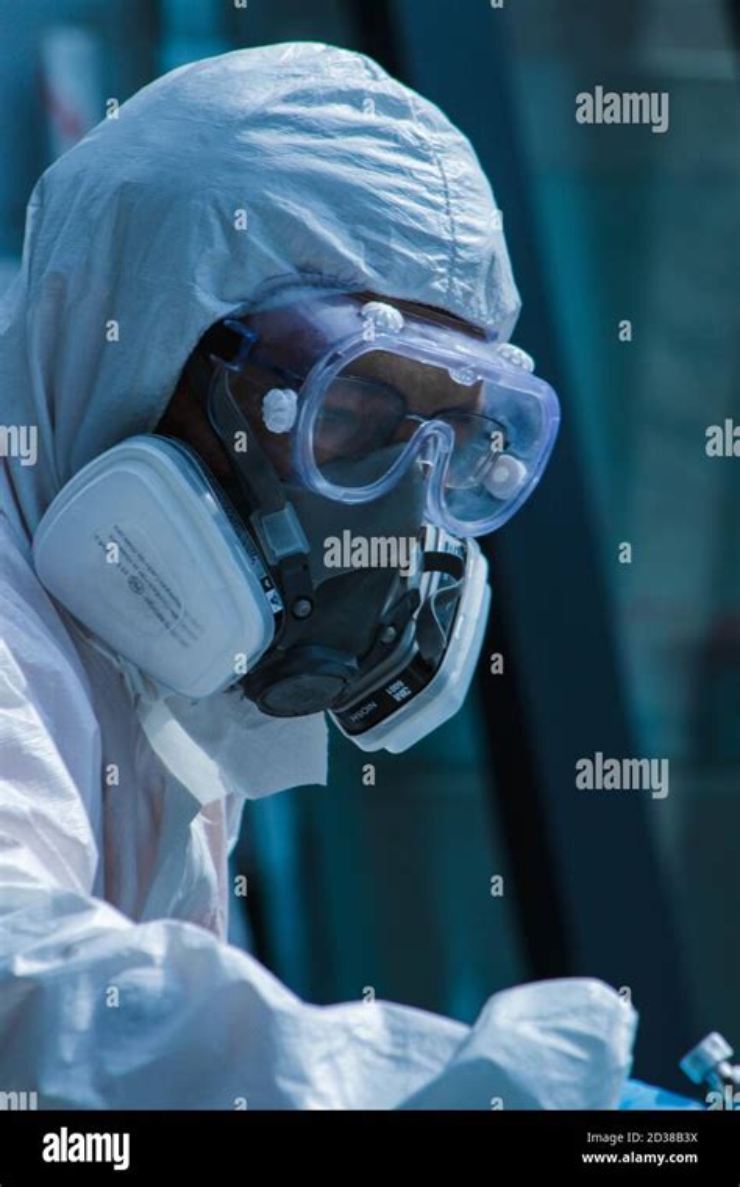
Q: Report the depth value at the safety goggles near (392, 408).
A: Roughly 37.8 inches.
